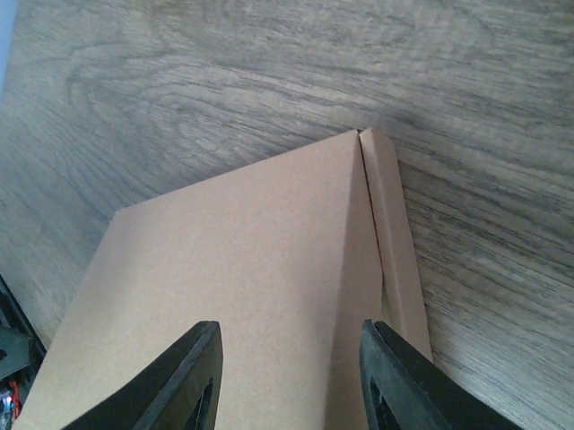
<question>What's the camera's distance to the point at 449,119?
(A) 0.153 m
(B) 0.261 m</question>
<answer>A</answer>
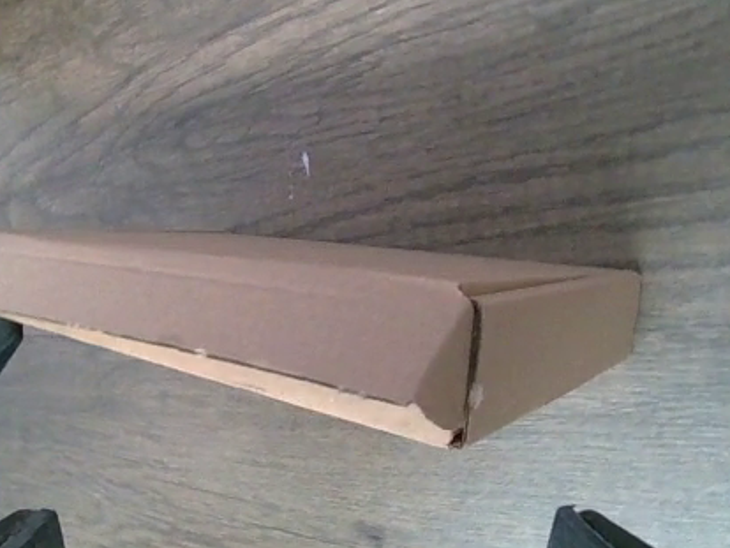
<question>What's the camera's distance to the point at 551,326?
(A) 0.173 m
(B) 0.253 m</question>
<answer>A</answer>
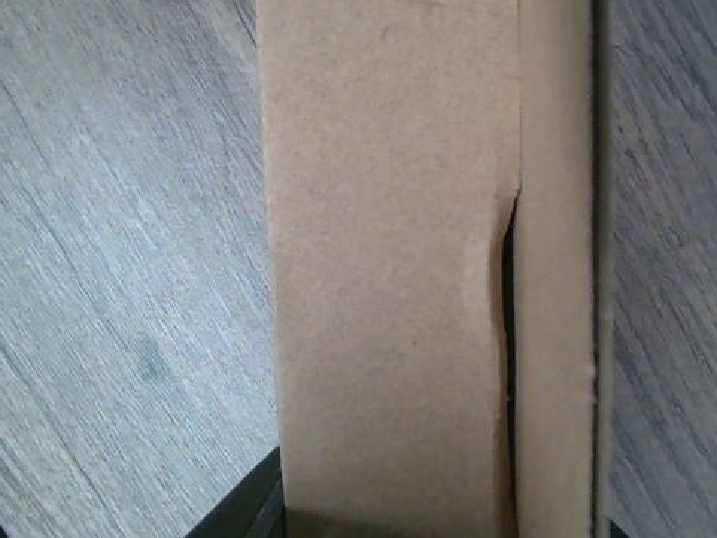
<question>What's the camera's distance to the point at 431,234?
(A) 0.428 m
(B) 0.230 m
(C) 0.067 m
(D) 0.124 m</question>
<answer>C</answer>
